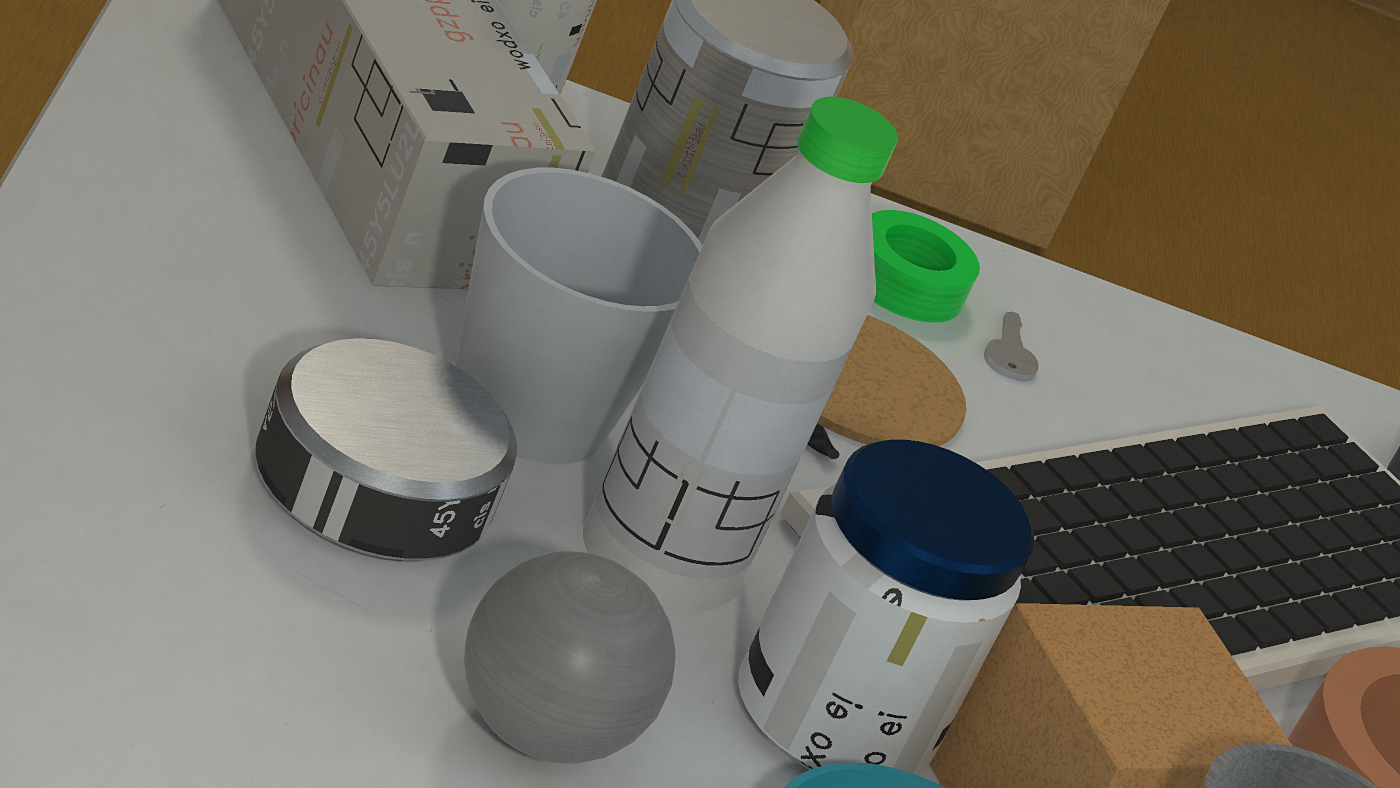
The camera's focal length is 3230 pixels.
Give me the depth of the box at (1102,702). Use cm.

102.6 cm

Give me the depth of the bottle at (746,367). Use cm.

105.9 cm

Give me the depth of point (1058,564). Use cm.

119.5 cm

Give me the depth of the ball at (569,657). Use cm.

98.6 cm

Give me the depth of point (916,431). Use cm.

125.5 cm

